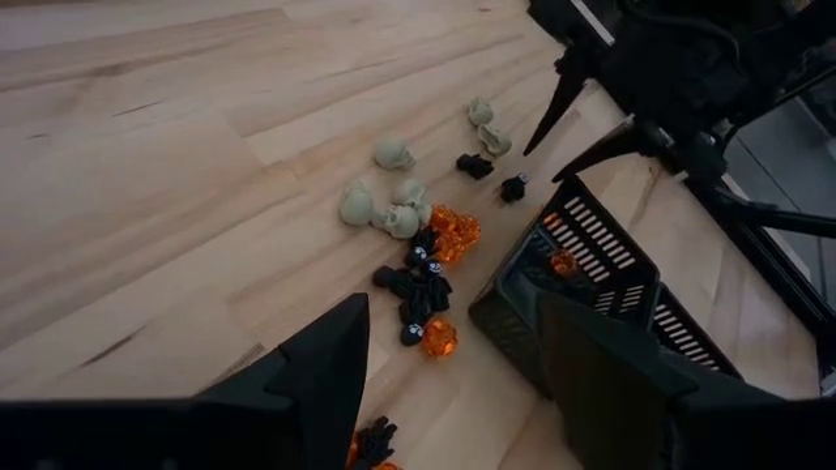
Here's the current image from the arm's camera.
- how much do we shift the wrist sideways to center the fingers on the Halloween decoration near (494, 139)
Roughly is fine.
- right: 6 centimeters
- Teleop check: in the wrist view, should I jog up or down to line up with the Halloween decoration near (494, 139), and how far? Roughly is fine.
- up: 1 centimeter
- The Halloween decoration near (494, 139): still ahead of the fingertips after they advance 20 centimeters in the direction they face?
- yes
